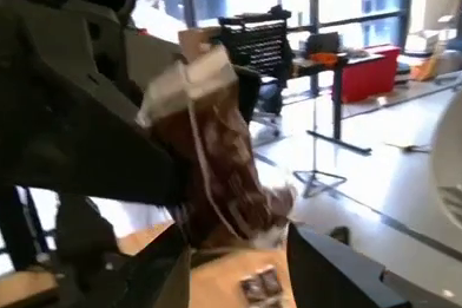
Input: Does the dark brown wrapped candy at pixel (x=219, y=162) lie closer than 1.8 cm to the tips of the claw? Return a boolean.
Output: false
